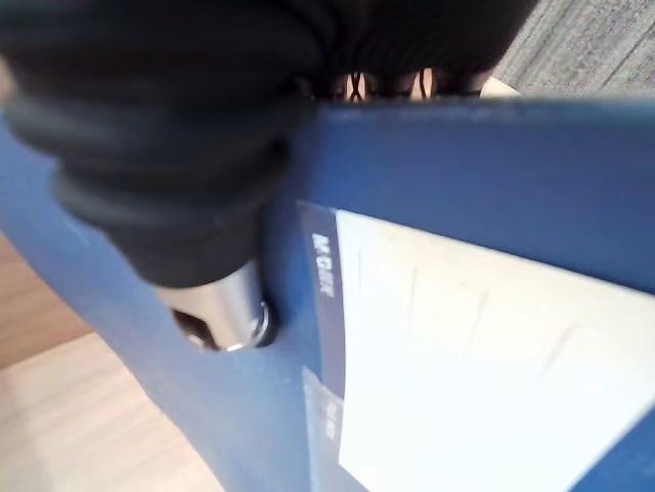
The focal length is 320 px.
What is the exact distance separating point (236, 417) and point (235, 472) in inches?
1.52

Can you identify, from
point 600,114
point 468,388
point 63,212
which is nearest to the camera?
point 600,114

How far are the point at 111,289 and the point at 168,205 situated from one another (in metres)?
0.08

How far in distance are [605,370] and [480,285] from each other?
20 millimetres

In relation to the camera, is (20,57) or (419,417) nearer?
(20,57)

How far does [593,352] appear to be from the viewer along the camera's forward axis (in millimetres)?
45

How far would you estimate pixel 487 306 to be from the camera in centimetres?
5.0

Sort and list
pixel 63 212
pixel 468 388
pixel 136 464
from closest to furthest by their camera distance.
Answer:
pixel 468 388
pixel 63 212
pixel 136 464

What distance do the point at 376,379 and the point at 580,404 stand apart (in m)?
0.04

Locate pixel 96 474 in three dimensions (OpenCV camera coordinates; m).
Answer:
(-0.086, 0.085, 0.129)

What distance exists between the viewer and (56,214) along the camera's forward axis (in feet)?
0.34

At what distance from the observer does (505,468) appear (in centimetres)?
6.2

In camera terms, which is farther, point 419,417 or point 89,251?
point 89,251

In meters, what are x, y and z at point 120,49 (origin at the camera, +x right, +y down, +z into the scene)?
(-0.023, -0.025, 0.039)

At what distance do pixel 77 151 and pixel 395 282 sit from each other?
53 millimetres

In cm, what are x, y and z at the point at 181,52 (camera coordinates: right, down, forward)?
(-1.6, -2.6, 4.1)

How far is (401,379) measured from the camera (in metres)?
0.07

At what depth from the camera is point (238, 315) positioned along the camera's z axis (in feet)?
0.23

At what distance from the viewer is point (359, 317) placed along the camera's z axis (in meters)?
0.07

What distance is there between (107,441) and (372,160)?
0.521 feet

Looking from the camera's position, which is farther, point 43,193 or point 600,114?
point 43,193

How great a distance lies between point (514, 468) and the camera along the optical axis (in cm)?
6.1

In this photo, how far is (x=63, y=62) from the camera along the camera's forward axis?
0.04 metres
